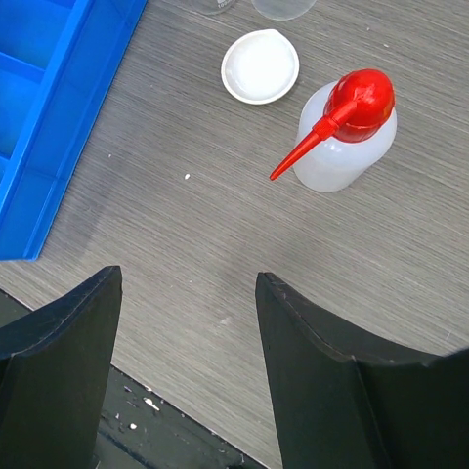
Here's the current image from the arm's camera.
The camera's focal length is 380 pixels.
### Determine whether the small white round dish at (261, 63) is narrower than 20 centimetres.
Yes.

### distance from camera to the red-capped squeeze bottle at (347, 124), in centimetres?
Approximately 20 centimetres.

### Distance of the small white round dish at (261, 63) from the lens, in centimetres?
Approximately 33 centimetres.

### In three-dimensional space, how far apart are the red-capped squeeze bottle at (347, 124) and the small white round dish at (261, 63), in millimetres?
Approximately 162 millimetres.

